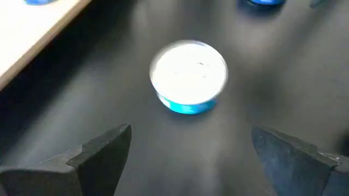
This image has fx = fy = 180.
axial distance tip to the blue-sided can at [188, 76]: 3.8 inches.
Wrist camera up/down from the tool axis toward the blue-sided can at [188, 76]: Up.
